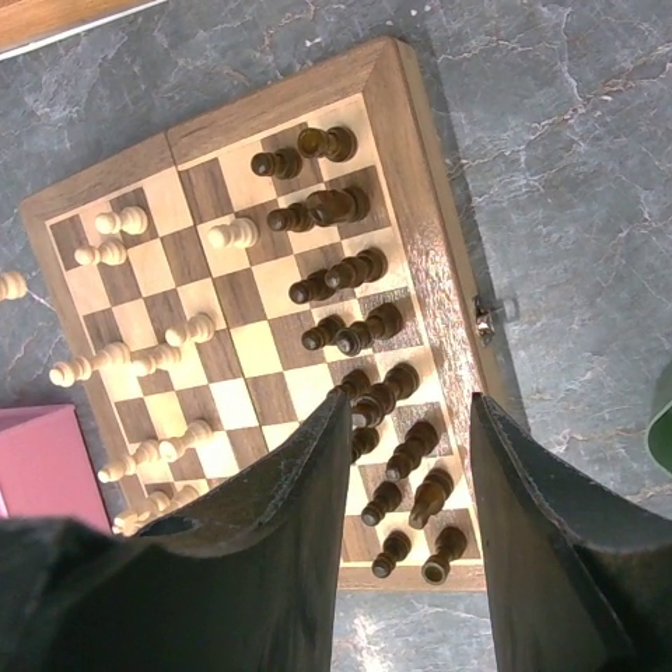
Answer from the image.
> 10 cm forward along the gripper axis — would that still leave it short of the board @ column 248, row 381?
Yep.
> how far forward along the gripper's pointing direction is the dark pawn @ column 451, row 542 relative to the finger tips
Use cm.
I'd say 3.8 cm.
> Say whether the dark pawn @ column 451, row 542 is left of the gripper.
Nope.
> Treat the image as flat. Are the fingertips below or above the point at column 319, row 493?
In the image, the fingertips are above the point at column 319, row 493.
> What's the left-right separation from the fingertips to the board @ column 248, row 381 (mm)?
Roughly 97 mm left for the board @ column 248, row 381.
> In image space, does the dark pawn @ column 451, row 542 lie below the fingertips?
Yep.
